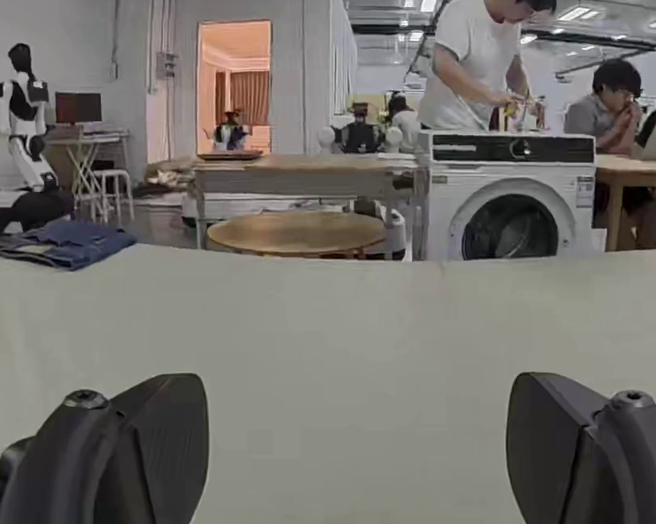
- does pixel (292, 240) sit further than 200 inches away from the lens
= No
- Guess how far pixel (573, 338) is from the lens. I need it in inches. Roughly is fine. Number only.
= 23
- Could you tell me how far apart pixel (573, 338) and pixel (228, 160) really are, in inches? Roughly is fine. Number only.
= 54
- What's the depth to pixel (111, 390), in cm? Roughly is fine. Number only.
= 47
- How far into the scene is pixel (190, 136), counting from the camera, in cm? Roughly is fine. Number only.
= 620
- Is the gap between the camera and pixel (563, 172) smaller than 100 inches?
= Yes
